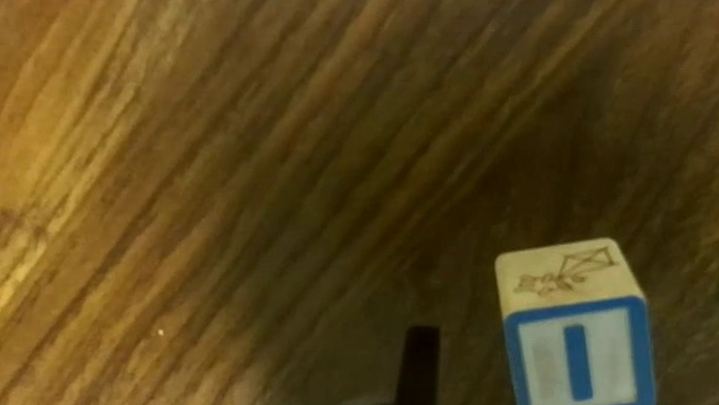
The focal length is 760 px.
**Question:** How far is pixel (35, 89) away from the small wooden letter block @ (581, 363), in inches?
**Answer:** 5.1 inches

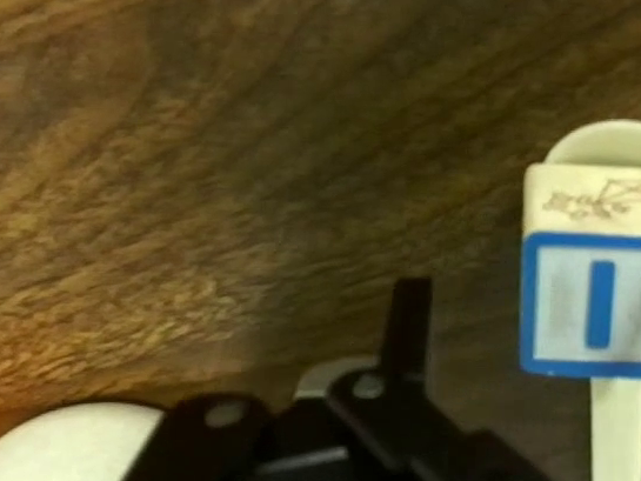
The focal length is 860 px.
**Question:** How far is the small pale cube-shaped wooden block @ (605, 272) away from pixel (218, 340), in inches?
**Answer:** 3.9 inches

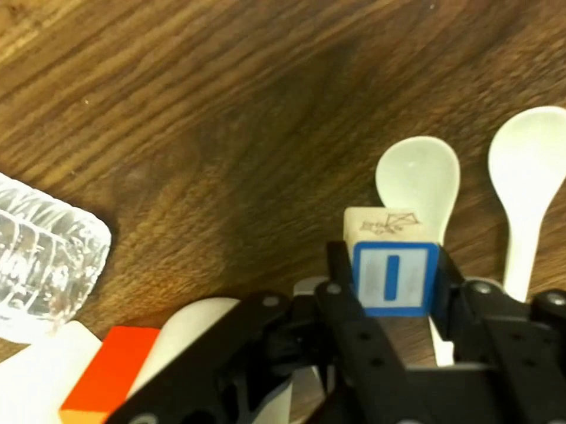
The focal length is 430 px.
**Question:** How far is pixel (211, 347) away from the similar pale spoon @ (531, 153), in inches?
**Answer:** 6.3 inches

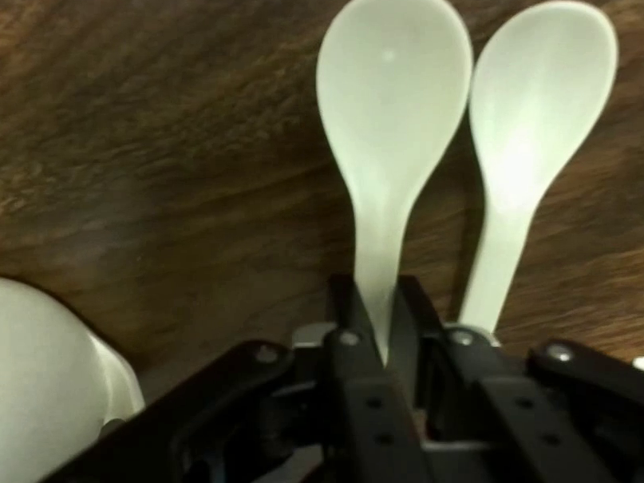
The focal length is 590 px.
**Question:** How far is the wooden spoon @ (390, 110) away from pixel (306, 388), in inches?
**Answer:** 2.7 inches

